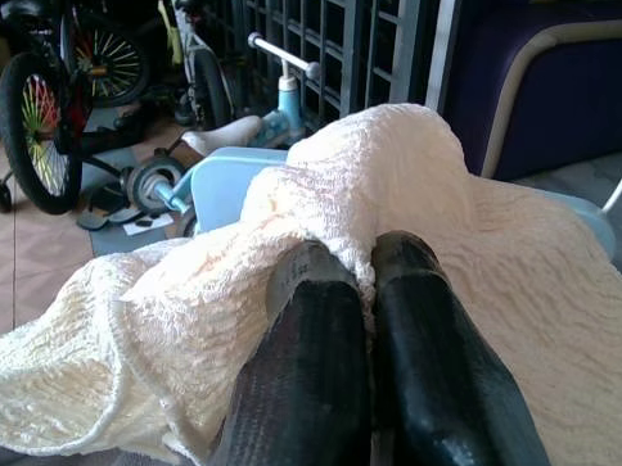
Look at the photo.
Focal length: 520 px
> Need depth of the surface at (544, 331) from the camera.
0.104m
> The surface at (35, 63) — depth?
1.332m
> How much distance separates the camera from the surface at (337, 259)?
0.081m
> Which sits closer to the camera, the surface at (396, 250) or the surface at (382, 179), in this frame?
the surface at (396, 250)
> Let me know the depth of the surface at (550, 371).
0.098m
